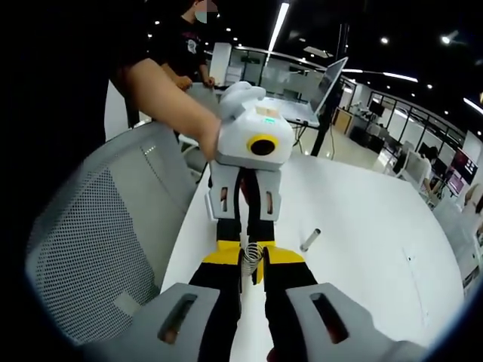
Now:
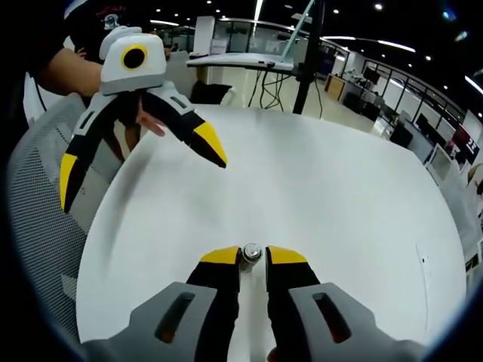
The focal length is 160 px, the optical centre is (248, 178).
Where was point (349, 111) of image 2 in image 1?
[355, 145]
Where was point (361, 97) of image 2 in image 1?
[367, 130]
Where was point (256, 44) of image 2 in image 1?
[269, 75]
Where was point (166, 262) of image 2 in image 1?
hidden
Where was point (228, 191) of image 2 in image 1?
[283, 210]
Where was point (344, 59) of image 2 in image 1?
[351, 91]
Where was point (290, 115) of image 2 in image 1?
[308, 157]
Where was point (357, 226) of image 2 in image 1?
[357, 233]
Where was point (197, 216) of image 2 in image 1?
hidden
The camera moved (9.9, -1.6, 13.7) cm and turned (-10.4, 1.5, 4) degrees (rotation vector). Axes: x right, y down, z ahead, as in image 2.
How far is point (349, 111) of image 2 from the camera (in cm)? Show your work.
In image 1: (355, 145)
Lens distortion: too large to triangulate
Depth ≈ 353.6 cm
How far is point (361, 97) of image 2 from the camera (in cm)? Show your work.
In image 1: (367, 130)
Lens distortion: too large to triangulate
Depth ≈ 333.4 cm
